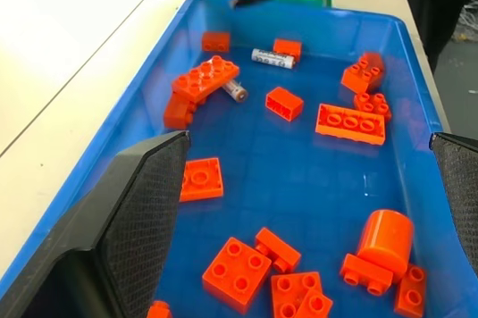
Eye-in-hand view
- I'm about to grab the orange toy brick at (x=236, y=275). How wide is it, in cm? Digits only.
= 3.1
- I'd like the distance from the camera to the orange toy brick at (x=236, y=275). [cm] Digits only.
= 20.7
